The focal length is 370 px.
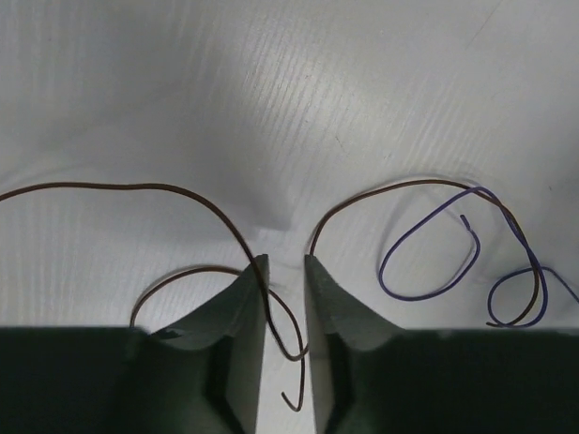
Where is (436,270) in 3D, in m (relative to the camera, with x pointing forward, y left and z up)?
(0.197, -0.078, -0.029)

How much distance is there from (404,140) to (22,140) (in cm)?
14.2

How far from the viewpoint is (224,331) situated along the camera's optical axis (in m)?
0.07

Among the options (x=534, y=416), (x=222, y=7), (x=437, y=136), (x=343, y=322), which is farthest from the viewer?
(x=437, y=136)

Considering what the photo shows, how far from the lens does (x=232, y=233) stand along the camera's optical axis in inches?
6.10

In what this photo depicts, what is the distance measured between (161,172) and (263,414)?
0.16m

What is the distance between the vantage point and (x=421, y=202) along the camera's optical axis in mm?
173

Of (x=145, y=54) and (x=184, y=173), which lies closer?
(x=145, y=54)

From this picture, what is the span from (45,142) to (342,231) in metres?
0.12

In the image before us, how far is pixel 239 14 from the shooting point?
0.389ft

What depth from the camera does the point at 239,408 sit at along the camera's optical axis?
2.80 inches

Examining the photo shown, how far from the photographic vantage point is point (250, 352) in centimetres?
8.7

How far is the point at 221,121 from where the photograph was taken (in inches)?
5.22

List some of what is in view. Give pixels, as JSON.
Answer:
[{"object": "brown wire", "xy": [174, 189]}]

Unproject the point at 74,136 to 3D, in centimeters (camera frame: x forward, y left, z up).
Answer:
(12.2, 7.4, 2.7)

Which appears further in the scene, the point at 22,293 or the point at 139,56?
the point at 22,293

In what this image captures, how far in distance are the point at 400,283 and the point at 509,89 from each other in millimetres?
104

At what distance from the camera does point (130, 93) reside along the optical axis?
12.1 cm
